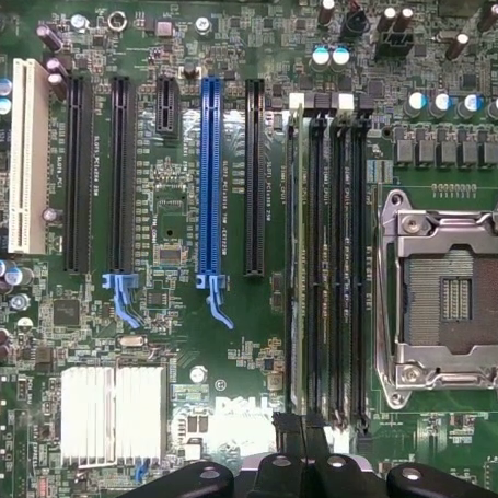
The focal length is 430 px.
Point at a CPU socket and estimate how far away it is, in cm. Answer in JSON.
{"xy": [459, 316], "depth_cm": 20.4}
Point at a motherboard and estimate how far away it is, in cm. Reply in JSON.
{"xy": [342, 210], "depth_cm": 20.5}
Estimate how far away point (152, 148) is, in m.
0.204
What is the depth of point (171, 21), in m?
0.206
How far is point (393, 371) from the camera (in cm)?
20.2
